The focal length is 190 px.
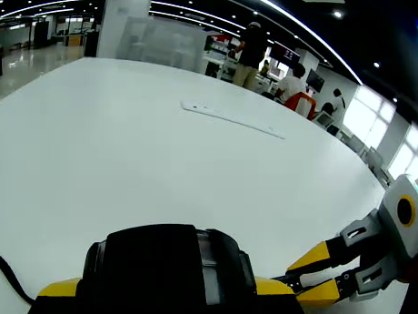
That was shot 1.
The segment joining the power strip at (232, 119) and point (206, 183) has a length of 25.0 cm.
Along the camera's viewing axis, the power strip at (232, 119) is 44.2 cm out.
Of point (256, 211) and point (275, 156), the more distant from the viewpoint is point (275, 156).
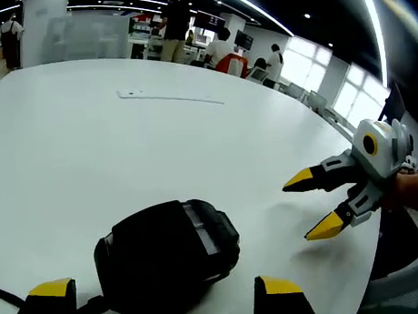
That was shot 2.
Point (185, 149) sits 27.2 cm from the camera.
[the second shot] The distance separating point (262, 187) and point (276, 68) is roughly 429.1 cm.
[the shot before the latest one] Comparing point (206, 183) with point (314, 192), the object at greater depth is point (314, 192).
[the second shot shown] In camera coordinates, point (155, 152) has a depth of 24.9 cm.
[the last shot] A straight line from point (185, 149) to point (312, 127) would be 57.1 cm long.
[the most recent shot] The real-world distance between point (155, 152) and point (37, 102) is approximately 31.5 cm.
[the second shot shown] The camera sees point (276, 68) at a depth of 375.2 cm.
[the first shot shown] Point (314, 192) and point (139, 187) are 29.3 cm apart.
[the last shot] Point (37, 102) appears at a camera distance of 28.1 cm.
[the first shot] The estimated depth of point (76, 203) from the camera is 14.5 cm.
